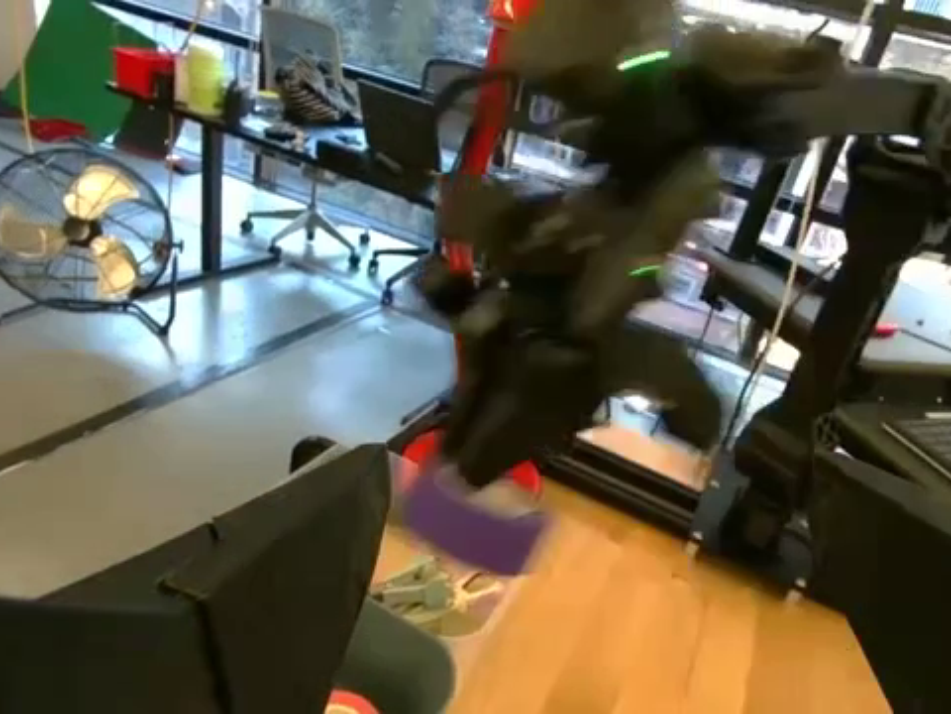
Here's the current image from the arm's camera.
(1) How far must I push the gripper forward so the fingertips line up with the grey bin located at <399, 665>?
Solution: 22.1 centimeters
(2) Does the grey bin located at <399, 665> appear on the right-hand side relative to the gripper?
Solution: no
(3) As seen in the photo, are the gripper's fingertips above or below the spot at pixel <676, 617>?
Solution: above
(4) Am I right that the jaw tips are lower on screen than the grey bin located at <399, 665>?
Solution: no
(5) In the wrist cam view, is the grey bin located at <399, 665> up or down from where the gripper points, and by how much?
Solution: down by 26.6 centimeters
